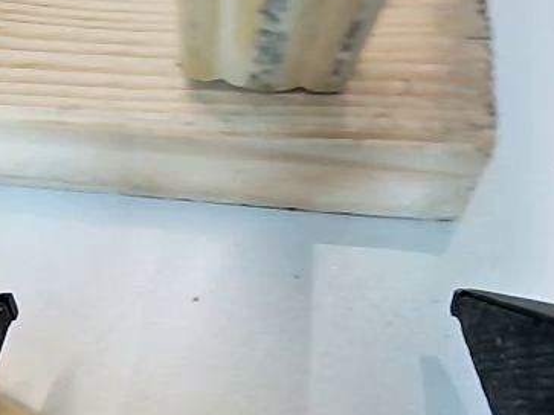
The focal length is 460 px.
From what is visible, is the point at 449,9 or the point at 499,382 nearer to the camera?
the point at 499,382

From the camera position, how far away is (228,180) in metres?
0.125

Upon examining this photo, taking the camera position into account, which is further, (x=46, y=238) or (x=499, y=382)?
(x=46, y=238)

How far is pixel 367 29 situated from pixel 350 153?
0.026 m

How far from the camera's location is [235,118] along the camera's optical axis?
0.116 m

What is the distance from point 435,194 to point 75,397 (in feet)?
0.332

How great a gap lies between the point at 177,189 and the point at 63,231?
3.5cm

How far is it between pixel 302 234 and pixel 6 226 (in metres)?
0.085

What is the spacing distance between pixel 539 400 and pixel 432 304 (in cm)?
4.3

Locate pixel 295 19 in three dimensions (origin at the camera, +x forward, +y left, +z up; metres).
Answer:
(0.101, -0.003, 0.037)

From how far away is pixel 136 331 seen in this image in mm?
110

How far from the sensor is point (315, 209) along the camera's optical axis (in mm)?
131

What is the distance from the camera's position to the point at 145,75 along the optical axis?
0.124 m

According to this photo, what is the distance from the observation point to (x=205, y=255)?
4.86 inches

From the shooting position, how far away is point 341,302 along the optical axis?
0.384 feet

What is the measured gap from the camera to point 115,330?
110mm

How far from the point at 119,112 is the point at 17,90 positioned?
3.0cm

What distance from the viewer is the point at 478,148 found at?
112 mm

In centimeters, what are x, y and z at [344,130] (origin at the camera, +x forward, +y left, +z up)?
(11.4, -1.5, 1.7)

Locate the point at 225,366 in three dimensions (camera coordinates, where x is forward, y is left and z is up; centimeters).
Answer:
(10.6, 1.2, -3.8)

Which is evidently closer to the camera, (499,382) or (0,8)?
(499,382)
